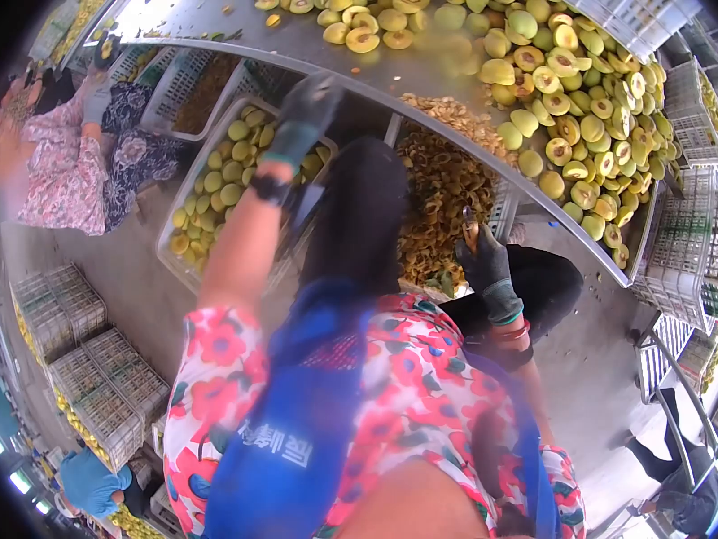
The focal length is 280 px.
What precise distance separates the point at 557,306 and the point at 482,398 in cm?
30.0

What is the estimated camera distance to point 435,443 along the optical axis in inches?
7.33

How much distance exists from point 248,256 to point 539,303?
20.32 inches

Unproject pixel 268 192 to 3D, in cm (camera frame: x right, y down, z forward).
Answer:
(-11.2, -9.5, 31.9)

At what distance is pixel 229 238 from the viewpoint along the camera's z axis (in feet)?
1.01

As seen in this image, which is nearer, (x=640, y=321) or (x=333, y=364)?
(x=333, y=364)

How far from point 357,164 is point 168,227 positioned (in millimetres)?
637

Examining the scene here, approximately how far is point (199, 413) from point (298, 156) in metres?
0.30

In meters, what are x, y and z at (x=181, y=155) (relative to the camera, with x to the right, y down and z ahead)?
(-0.584, -0.370, 0.707)

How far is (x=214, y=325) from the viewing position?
235 mm

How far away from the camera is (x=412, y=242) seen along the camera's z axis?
0.75m

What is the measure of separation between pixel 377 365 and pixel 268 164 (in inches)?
10.40

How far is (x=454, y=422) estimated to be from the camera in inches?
8.79

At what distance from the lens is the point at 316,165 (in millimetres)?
610

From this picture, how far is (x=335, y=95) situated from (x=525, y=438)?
0.47 meters

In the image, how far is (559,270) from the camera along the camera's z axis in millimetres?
464

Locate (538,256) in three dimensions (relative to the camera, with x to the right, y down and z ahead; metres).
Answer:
(0.404, -0.032, 0.529)

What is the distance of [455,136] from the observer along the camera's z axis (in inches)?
16.08

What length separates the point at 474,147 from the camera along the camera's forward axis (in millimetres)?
414
